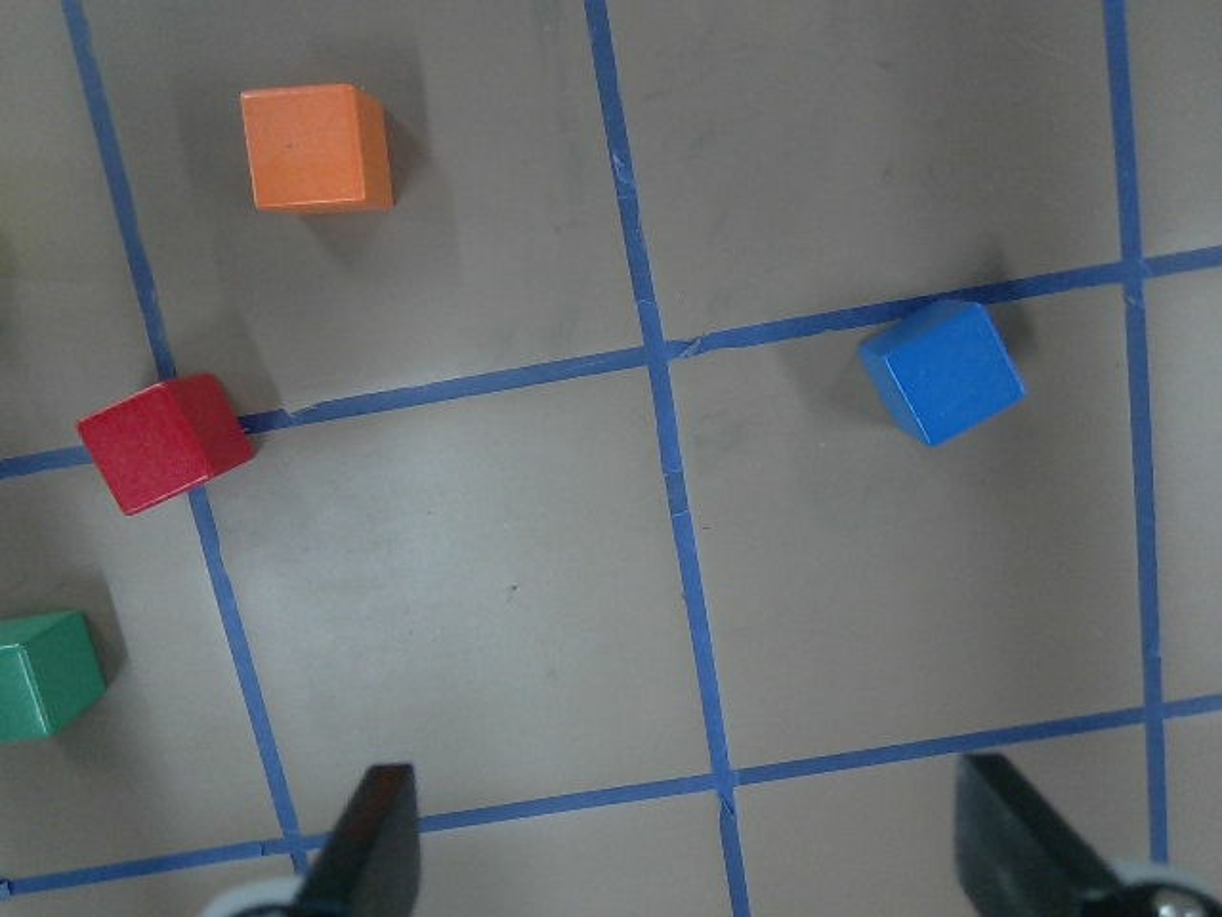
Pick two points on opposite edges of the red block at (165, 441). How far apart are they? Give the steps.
Physical size ≈ 4.8 cm
Edge pixels: (141, 393), (189, 488)
Size in the image = √((189 − 141)² + (488 − 393)²) = 106 px
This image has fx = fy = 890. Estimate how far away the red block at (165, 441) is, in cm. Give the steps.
Distance from the camera = focal length × physical size / size in the image = 890 × 4.8 / 106 = 40.3 cm
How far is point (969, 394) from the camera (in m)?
0.393
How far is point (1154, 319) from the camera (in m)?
0.438
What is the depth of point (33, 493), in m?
0.463
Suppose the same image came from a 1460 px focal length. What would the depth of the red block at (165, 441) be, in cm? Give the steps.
Distance from the camera = focal length × physical size / size in the image = 1460 × 4.8 / 106 = 66.1 cm
